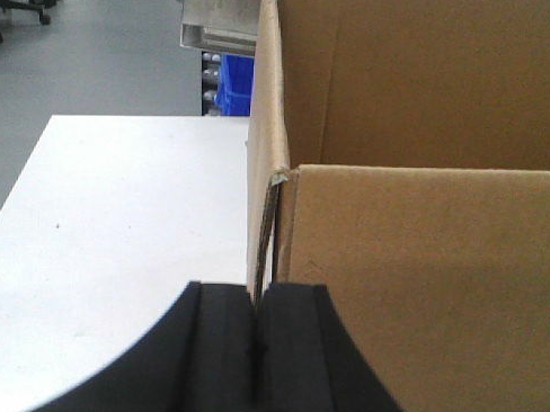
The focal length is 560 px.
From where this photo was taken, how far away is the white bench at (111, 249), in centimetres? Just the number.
56
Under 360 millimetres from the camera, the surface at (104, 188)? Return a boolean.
False
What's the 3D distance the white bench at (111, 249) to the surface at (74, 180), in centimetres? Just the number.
14
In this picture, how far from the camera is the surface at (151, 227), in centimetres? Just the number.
59
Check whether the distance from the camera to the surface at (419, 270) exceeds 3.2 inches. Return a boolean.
True
